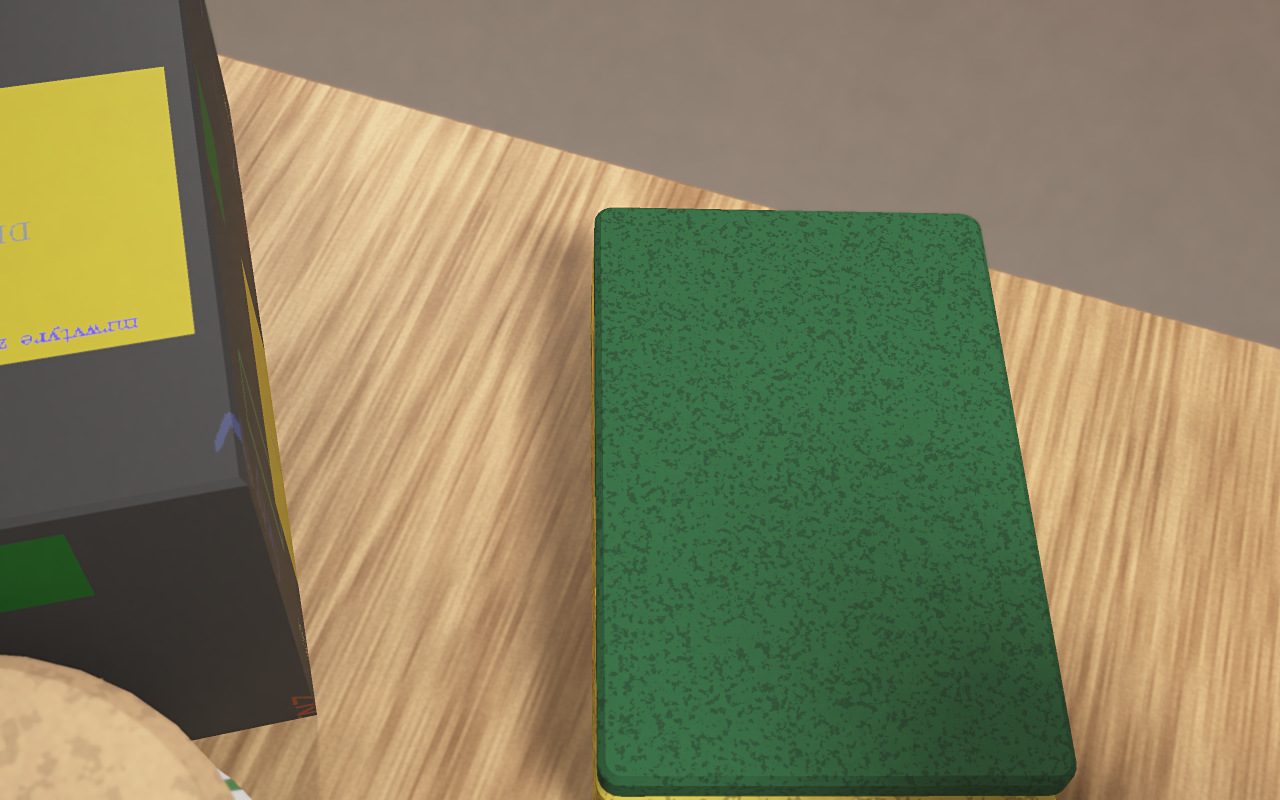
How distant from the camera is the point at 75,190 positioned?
203mm

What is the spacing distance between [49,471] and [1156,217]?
1.08 meters

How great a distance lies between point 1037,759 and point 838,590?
3.5cm

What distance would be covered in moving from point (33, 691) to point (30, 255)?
0.272 ft

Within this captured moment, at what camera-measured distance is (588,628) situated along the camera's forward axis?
24.9 centimetres

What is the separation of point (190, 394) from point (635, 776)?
0.07m

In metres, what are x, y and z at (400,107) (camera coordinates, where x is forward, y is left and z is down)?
(0.307, 0.046, -0.056)

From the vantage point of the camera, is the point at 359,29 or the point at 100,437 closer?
the point at 100,437

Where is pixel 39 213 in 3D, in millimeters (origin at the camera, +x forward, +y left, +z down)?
(200, 76, -23)

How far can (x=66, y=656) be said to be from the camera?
204 millimetres

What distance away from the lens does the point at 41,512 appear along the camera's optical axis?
6.98 inches

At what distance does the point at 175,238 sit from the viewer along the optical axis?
0.654ft

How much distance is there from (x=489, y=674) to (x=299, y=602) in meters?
0.03

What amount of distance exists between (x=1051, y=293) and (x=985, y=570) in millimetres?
81

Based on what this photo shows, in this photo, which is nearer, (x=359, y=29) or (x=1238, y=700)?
(x=1238, y=700)

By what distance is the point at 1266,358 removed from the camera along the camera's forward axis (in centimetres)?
28.5

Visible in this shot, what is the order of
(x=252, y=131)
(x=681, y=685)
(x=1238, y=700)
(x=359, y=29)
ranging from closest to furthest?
(x=681, y=685) < (x=1238, y=700) < (x=252, y=131) < (x=359, y=29)

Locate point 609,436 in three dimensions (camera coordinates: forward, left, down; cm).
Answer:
(23.6, 0.5, 0.5)

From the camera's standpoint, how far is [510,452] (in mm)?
266

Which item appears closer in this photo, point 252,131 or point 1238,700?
point 1238,700

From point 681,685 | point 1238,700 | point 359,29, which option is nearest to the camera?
point 681,685

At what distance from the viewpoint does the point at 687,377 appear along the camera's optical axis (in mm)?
242

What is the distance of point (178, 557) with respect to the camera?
0.19 m
